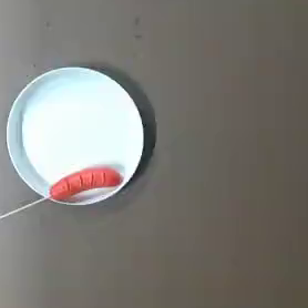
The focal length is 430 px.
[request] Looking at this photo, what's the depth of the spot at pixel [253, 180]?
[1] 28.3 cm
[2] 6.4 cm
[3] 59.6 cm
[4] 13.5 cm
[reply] 3
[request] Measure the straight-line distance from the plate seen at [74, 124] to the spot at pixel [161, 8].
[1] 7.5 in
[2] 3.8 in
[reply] 1
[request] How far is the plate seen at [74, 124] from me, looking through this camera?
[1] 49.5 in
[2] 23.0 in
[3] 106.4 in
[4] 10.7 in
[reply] 2
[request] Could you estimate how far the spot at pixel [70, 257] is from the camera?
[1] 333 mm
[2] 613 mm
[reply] 2
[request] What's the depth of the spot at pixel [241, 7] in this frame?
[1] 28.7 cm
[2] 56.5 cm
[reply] 2
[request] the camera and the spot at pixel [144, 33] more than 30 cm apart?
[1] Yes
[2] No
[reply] 1
